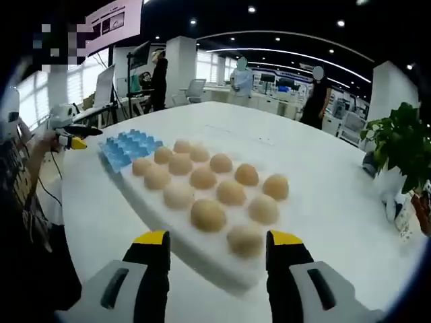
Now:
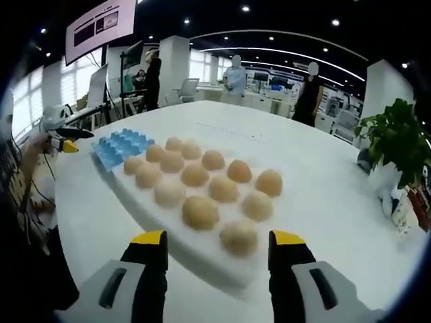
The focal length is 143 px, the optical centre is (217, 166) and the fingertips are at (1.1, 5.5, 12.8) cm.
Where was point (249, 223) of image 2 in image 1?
[255, 227]
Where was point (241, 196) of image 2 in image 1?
[248, 199]
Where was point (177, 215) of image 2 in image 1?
[185, 217]
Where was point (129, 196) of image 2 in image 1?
[138, 197]
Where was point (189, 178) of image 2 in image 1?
[198, 181]
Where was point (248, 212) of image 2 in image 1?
[255, 216]
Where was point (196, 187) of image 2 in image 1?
[205, 190]
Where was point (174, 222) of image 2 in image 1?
[183, 224]
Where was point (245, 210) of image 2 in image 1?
[252, 213]
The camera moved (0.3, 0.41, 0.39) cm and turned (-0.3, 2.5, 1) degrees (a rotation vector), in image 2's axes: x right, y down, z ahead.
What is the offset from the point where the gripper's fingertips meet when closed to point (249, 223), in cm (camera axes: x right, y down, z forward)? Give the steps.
Match in image 1: (255, 227)
Lens distortion: small
Corrected for the turn = (255, 227) rotated by (0.3, -2.5, -1) degrees = (249, 225)
Disparity in y = 225 - 223 = 2 px, too small to triangulate
Depth ≈ 14.9 cm
Right of the camera ≈ 3.5 cm
Down from the camera ≈ 6.5 cm
Offset = (right, down, depth) - fingertips = (3.5, 6.5, 14.9) - (1.1, 5.5, 12.8) = (2.4, 1.0, 2.1) cm
Between the fingers? no
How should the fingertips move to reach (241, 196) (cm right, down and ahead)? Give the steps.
Match in image 1: (248, 199)
Lens distortion: small
Corrected for the turn = (248, 199) rotated by (0.3, -2.5, -1) degrees = (242, 197)
Disparity in x = 242 - 241 = 1 px, too small to triangulate
Depth ≈ 19.5 cm
Right of the camera = (x - centre x) · depth / focal length = (241 - 217) · 19.5 / 143 = 3.3 cm
Down from the camera = (y - centre y) · depth / focal length = (196 - 166) · 19.5 / 143 = 4.1 cm
Offset = (right, down, depth) - fingertips = (3.3, 4.1, 19.5) - (1.1, 5.5, 12.8) = (2.2, -1.4, 6.7) cm
Between the fingers? no
